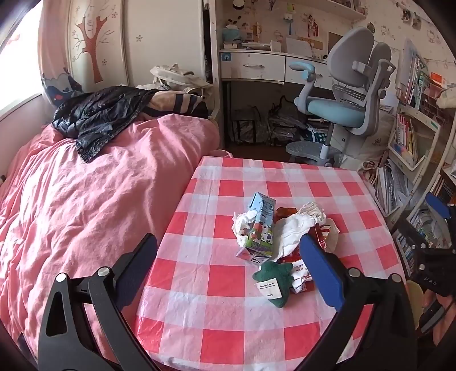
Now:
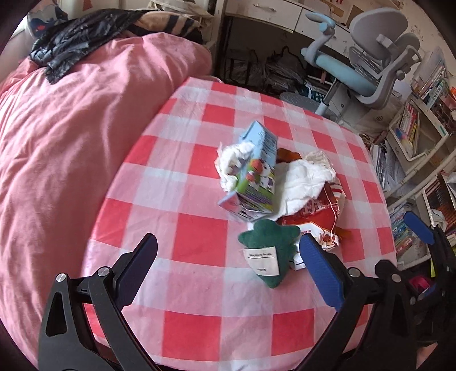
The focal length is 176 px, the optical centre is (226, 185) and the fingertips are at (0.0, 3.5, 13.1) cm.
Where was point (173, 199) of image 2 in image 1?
[205, 256]
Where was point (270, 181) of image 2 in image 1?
[269, 235]
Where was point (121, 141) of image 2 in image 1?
[160, 216]
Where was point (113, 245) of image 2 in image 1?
[164, 288]
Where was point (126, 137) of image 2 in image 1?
[163, 213]
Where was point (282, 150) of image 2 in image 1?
[281, 208]
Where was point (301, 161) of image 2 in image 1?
[295, 215]
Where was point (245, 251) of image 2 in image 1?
[257, 284]
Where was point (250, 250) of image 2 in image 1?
[260, 283]
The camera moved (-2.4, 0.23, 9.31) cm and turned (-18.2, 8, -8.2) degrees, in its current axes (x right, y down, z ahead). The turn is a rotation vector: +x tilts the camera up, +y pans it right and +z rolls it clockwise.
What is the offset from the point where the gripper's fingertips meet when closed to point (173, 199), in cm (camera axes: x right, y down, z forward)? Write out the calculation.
In image 1: (205, 256)
Lens distortion: small
Corrected for the turn = (205, 256) rotated by (18.2, -8, 8.2) degrees = (176, 193)
Disparity in y = 193 - 199 = -6 px, too small to triangulate
Depth by eye ≈ 20.0 cm
Right of the camera ≈ -6.3 cm
Down from the camera ≈ 1.6 cm
From the fingertips = (right, down, depth) - fingertips = (-6.3, 1.6, 20.0) - (0.0, 3.5, 13.1) = (-6.3, -1.9, 6.9) cm
Would the fingertips close on that exact spot? no
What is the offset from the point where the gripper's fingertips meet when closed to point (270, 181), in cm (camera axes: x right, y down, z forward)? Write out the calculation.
In image 1: (269, 235)
Lens distortion: small
Corrected for the turn = (269, 235) rotated by (18.2, -8, 8.2) degrees = (239, 181)
Disparity in x = 239 - 270 = -31 px
Pixels from centre = 239 - 226 = 13 px
Depth = (focal length · move right - pixels from centre · move ahead) / disparity = (176 · (-2.4) - 13 · 9.31) / (-31) = (-422.4 - 121.03) / (-31) = -543.43 / (-31) = 17.5 cm
Right of the camera ≈ 4.5 cm
Down from the camera ≈ -0.5 cm
From the fingertips = (right, down, depth) - fingertips = (4.5, -0.5, 17.5) - (0.0, 3.5, 13.1) = (4.5, -4.0, 4.4) cm
Would the fingertips close on that exact spot? no
